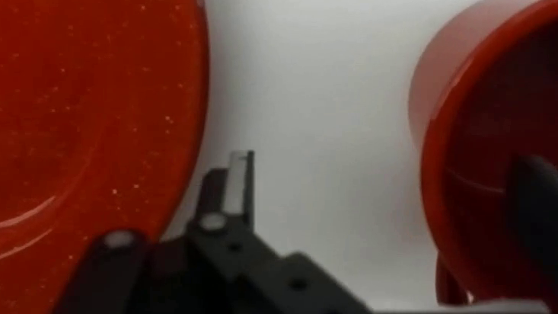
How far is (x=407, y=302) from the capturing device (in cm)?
24.0

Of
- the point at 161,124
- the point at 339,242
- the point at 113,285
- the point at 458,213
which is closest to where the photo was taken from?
the point at 113,285

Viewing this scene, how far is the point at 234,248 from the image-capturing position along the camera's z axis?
0.113 m

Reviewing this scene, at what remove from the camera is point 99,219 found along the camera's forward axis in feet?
0.746

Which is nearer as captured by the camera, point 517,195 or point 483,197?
point 517,195

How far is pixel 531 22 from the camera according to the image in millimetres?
123

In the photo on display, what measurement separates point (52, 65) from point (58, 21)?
1.8cm

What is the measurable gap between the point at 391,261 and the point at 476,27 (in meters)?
0.116

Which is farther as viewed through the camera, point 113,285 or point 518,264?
point 518,264

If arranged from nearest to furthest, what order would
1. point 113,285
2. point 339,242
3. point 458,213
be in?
1. point 113,285
2. point 458,213
3. point 339,242

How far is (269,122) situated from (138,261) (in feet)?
0.404

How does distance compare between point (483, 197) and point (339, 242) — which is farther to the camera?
point (339, 242)

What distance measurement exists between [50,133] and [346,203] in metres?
0.126

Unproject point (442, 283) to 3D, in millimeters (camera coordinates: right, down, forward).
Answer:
(57, 44, 198)

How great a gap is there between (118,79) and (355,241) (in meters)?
0.116

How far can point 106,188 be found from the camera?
225 mm

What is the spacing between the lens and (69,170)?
0.237 meters

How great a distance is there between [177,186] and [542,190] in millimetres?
125

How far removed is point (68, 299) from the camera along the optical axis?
0.096 metres

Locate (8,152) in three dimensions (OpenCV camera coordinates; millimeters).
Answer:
(-115, -2, 238)

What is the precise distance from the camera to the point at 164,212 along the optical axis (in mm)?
216

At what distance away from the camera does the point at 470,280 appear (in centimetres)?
14.0

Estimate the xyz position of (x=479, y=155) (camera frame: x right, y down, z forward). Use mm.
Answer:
(76, -1, 213)
